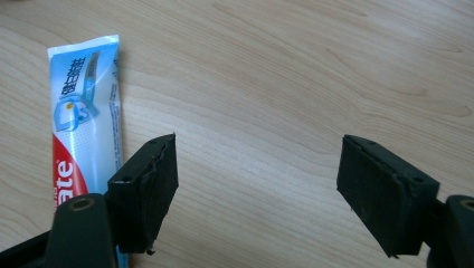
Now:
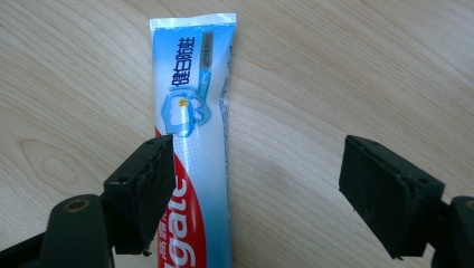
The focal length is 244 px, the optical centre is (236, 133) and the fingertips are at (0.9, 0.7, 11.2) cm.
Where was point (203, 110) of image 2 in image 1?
[88, 110]
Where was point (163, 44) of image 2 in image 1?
[59, 65]
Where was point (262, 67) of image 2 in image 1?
[148, 73]
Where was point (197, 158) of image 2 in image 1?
[82, 145]
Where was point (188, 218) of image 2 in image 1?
[74, 191]
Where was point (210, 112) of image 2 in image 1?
[97, 111]
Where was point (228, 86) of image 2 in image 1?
[118, 91]
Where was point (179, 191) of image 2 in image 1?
[67, 172]
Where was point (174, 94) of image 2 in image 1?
[63, 101]
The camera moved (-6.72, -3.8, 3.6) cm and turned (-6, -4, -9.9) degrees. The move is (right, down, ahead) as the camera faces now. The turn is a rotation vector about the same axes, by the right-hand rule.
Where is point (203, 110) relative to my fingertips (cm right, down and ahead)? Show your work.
In image 1: (88, 110)
Lens distortion: small
Without the rotation = (88, 110) rotated by (6, 4, 9.9) degrees = (116, 62)
Shift in x = 116 - 203 = -87 px
Pixels from centre = 116 - 236 = -120 px
Depth = (focal length * move right - pixels from centre * move ahead) / shift = (244 * (-6.72) - (-120) * 3.6) / (-87) = (-1639.68 - (-432)) / (-87) = -1207.68 / (-87) = 13.9 cm
Right of the camera = (x - centre x) * depth / focal length = (203 - 236) * 13.9 / 244 = -1.9 cm
Down from the camera = (y - centre y) * depth / focal length = (110 - 133) * 13.9 / 244 = -1.3 cm
Offset = (right, down, depth) - fingertips = (-1.9, -1.3, 13.9) - (0.9, 0.7, 11.2) = (-2.8, -2.0, 2.7) cm
Between the fingers? no
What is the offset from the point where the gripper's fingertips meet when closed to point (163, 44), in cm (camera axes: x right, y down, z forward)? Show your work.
In image 1: (59, 65)
Lens distortion: small
Without the rotation = (59, 65) rotated by (6, 4, 9.9) degrees = (93, 12)
Shift in x = 93 - 163 = -70 px
Pixels from centre = 93 - 236 = -143 px
Depth = (focal length * move right - pixels from centre * move ahead) / shift = (244 * (-6.72) - (-143) * 3.6) / (-70) = (-1639.68 - (-514.8)) / (-70) = -1124.88 / (-70) = 16.1 cm
Right of the camera = (x - centre x) * depth / focal length = (163 - 236) * 16.1 / 244 = -4.8 cm
Down from the camera = (y - centre y) * depth / focal length = (44 - 133) * 16.1 / 244 = -5.9 cm
Offset = (right, down, depth) - fingertips = (-4.8, -5.9, 16.1) - (0.9, 0.7, 11.2) = (-5.7, -6.6, 4.9) cm
Between the fingers? no
